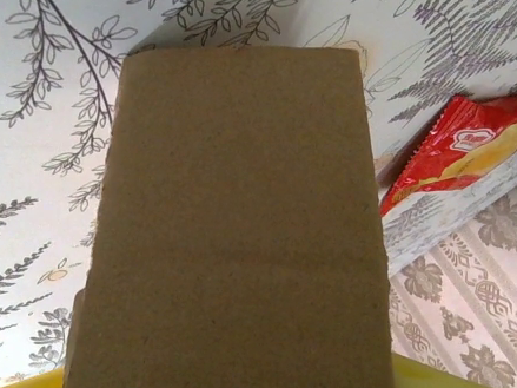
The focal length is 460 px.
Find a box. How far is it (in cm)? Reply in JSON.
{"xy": [230, 354], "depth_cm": 7.1}
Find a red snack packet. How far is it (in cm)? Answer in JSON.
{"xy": [474, 138], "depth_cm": 21.5}
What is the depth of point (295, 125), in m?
0.086
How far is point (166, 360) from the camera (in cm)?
7.1
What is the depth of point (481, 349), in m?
0.560
